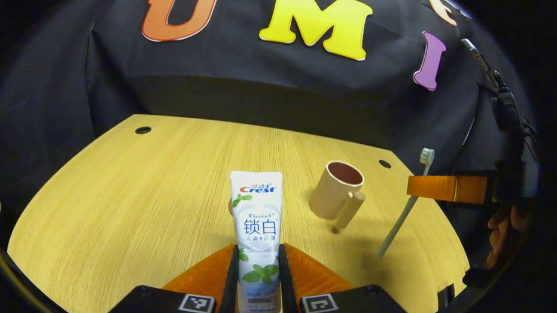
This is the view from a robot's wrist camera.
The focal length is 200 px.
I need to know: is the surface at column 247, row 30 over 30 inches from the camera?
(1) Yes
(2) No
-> 2
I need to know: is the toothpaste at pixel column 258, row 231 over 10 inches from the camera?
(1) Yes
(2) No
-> 2
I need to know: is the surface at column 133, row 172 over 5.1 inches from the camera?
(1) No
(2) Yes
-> 2
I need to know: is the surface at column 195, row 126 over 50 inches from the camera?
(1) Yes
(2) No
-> 2
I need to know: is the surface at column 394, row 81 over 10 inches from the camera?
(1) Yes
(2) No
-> 1
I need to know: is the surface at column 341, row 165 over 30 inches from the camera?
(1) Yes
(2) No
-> 2
